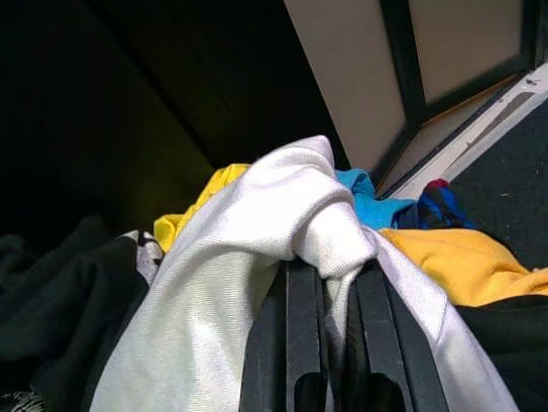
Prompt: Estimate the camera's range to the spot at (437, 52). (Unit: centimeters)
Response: 85 cm

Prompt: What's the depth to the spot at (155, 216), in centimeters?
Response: 34 cm

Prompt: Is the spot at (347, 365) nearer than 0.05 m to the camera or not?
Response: no

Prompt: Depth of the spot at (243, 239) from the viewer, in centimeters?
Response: 9 cm

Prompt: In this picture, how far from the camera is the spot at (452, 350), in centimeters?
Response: 9 cm

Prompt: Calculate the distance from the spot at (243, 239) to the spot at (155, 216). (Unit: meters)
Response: 0.27 m

